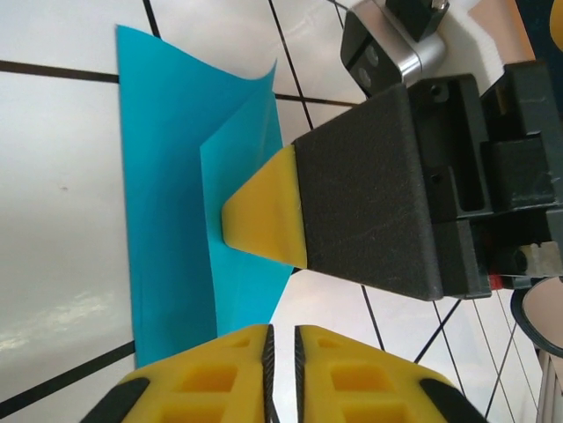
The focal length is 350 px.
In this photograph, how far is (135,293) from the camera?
0.12m

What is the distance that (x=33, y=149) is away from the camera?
11.1 cm

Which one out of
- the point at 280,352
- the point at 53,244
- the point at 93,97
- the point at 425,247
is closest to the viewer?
the point at 425,247

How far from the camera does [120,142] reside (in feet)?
0.44

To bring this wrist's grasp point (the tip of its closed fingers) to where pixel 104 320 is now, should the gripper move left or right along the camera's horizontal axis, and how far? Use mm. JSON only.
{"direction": "left", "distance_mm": 59}

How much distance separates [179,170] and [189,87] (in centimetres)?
4.4

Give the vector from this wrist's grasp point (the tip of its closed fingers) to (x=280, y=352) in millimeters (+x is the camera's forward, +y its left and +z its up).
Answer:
(70, 1, -31)

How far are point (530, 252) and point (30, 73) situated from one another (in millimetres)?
164

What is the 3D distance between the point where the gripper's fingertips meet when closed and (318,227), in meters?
0.03

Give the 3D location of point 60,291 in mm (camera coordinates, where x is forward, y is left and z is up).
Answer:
(107, 68, -24)

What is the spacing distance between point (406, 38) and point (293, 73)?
4.18 inches

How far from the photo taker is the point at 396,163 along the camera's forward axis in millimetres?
90

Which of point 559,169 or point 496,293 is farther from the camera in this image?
point 496,293

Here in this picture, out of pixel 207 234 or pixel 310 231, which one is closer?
pixel 310 231

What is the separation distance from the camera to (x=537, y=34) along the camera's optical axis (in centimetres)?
50.6

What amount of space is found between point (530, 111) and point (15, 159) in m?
0.15

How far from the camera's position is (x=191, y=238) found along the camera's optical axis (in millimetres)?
144

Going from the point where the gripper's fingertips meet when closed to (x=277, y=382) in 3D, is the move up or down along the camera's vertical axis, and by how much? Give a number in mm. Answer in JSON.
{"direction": "down", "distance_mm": 42}

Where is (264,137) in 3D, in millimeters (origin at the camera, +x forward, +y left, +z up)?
(193, 9, 42)

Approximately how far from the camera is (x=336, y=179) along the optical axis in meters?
0.10

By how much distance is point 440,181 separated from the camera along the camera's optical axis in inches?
3.64

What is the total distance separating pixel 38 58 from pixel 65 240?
6.4cm

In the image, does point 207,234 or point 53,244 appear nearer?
point 53,244

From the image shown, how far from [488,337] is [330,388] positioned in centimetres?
40.0

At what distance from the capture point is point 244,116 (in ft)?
0.61

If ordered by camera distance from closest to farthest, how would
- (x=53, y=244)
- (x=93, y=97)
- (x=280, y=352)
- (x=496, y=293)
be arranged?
(x=53, y=244) < (x=93, y=97) < (x=280, y=352) < (x=496, y=293)

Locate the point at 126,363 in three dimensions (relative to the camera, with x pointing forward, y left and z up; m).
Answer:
(0.115, 0.051, -0.050)
